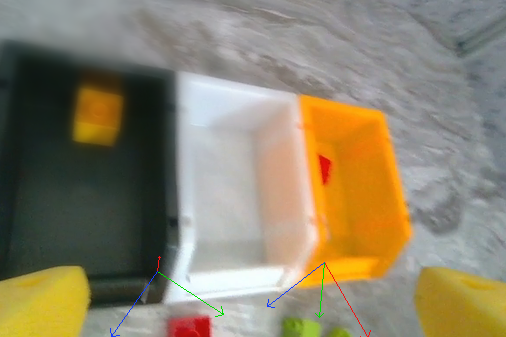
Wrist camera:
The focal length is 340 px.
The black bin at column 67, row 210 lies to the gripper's left.
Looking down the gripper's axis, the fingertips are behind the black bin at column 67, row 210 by 0.16 meters.
